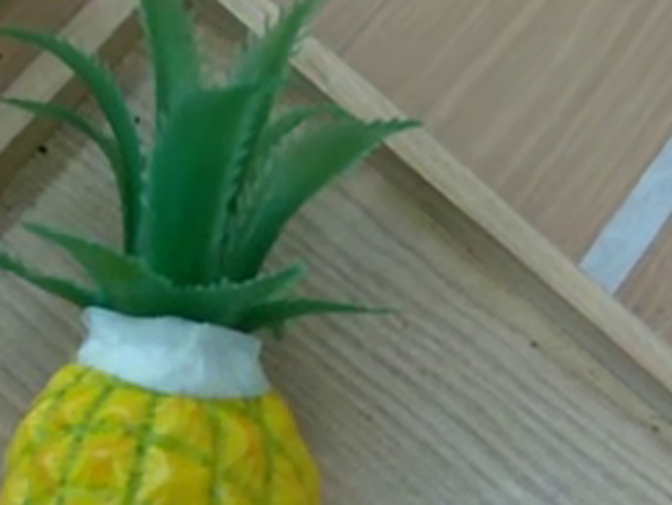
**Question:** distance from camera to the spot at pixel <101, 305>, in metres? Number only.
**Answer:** 0.134

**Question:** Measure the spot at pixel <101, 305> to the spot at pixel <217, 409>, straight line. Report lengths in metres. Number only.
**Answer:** 0.028

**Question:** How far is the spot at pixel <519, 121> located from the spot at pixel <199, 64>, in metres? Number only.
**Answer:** 0.102

